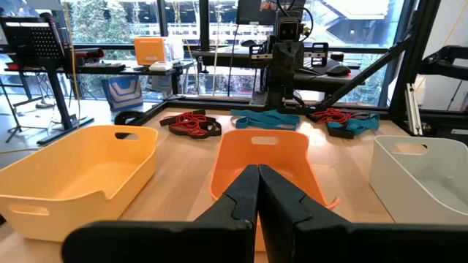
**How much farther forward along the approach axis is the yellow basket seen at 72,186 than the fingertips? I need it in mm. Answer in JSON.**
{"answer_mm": 230}

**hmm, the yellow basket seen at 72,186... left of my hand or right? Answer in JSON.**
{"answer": "left"}

